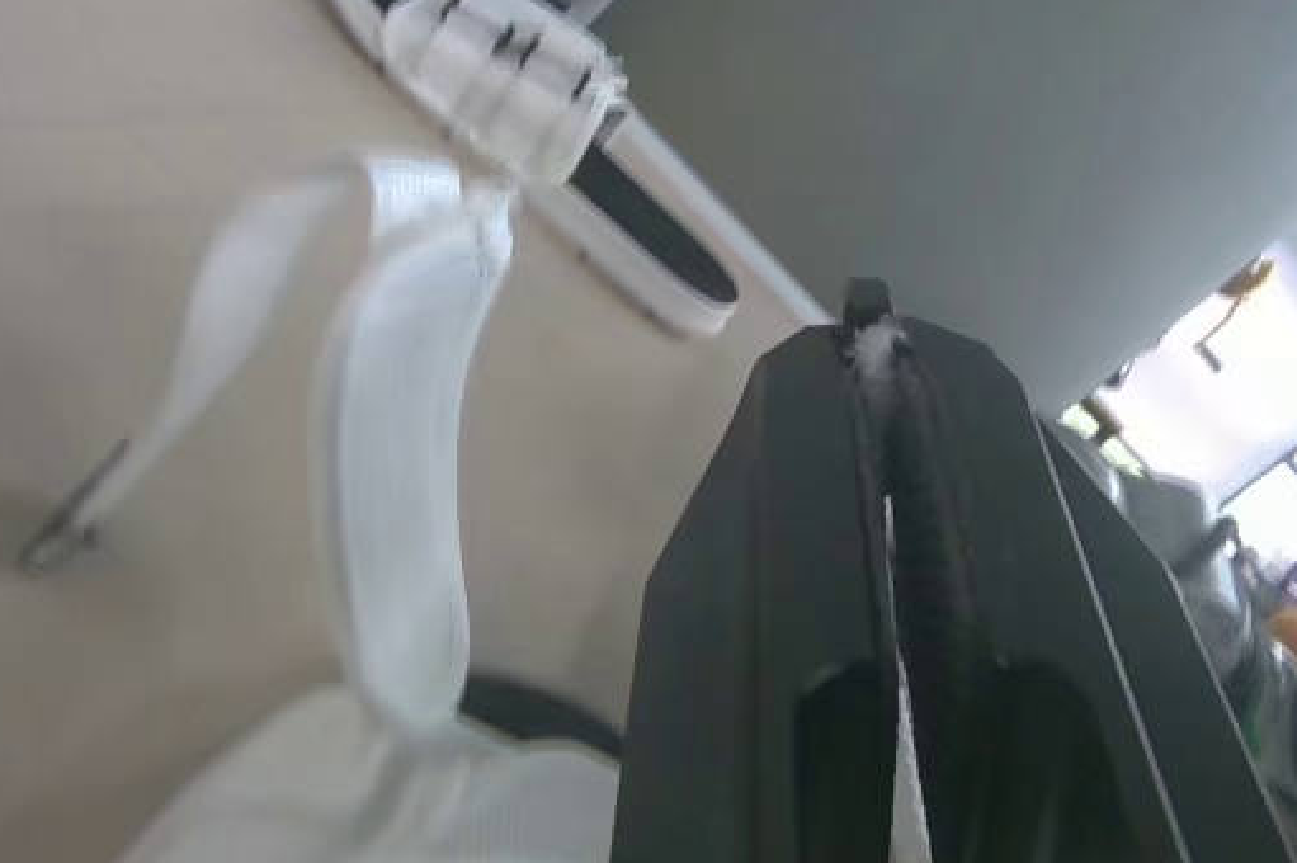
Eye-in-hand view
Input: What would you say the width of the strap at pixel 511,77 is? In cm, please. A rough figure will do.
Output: 10
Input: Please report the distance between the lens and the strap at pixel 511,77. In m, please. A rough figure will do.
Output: 0.45
